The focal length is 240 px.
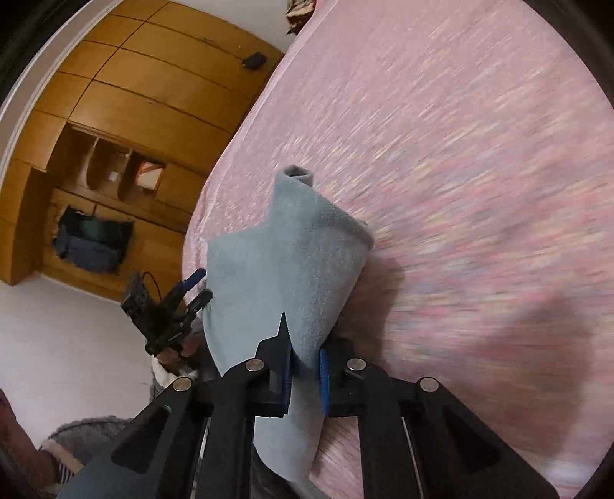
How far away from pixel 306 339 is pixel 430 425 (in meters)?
0.07

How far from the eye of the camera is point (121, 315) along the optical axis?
1.56 meters

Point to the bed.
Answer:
(461, 192)

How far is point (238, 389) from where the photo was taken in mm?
65

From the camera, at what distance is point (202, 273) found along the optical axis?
40.1cm

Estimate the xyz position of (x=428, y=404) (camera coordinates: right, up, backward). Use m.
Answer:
(0.038, -0.046, -0.055)

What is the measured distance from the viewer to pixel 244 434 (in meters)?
0.05

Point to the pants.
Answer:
[292,261]

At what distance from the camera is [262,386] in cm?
7.2

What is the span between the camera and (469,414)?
0.153 ft

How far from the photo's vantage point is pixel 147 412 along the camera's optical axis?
0.05 metres

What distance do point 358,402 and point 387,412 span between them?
1.2cm

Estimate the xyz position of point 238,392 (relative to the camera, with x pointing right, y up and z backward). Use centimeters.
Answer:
(-2.1, -4.3, -6.4)

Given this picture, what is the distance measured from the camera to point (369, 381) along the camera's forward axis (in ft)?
0.23

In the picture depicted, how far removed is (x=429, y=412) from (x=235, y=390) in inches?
2.43

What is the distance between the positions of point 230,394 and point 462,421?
0.07 metres
